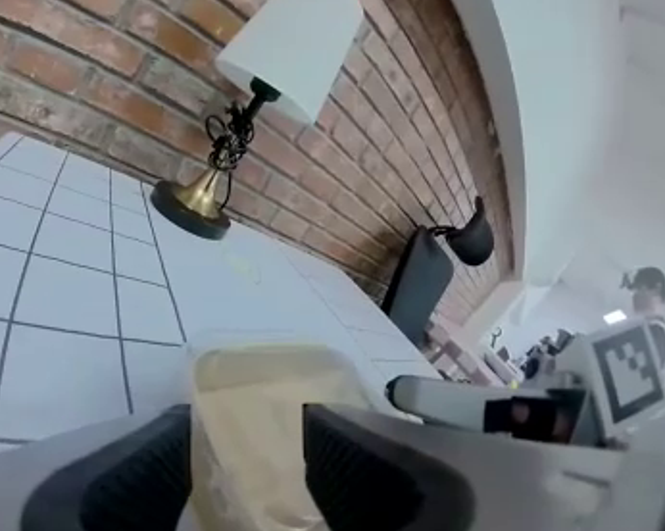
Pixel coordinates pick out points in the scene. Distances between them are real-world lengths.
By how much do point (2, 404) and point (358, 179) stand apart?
752 millimetres

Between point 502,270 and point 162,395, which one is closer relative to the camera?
point 162,395

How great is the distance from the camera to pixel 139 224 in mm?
276

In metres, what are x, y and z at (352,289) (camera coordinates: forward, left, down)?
(0.739, -0.051, 0.059)

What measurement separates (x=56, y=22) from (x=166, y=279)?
38.5cm

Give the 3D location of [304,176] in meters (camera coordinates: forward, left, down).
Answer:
(0.621, 0.055, -0.194)

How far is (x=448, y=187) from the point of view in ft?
3.407

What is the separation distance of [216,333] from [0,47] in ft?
1.529

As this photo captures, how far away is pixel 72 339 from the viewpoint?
0.388ft

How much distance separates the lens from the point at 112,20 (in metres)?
0.241

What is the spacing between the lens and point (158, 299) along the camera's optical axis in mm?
206

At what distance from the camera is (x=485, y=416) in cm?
16.8

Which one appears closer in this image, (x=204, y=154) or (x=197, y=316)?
(x=197, y=316)

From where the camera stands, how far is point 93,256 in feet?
0.592

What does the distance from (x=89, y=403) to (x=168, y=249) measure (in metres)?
0.206

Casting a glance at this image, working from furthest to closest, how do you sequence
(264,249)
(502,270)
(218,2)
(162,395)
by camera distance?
(502,270)
(264,249)
(218,2)
(162,395)

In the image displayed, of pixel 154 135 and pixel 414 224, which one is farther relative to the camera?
pixel 414 224

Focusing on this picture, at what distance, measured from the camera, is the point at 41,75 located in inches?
8.45

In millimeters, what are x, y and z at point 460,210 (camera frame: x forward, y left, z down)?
(1208, -527, -218)

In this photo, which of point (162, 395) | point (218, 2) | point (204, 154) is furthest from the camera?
point (204, 154)

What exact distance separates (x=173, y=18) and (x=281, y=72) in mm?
202

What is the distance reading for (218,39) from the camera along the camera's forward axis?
0.353 m

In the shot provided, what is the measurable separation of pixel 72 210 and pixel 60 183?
5.8cm
